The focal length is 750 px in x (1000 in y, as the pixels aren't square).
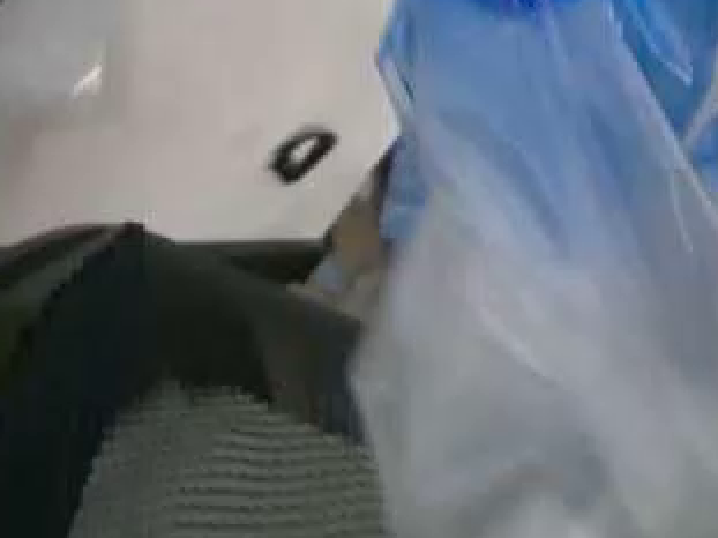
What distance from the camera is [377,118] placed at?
667 millimetres

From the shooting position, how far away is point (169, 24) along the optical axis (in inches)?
17.78

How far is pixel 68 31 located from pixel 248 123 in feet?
0.678

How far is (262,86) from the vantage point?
1.779 ft

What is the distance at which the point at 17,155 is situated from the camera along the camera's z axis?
1.526 feet

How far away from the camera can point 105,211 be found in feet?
1.822

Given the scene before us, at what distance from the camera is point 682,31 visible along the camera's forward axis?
0.424ft

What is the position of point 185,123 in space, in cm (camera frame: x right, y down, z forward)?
(-12.1, -7.7, 52.6)

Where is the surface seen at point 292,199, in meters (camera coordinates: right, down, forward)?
(-0.060, -0.048, 0.686)

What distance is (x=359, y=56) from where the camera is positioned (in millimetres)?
579

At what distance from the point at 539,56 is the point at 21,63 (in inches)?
11.66

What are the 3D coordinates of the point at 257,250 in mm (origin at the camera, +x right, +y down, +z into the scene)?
(-96, -14, 722)

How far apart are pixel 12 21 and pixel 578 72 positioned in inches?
11.31

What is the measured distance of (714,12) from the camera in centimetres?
12.9

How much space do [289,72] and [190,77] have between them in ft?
0.265

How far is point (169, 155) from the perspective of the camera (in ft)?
1.784
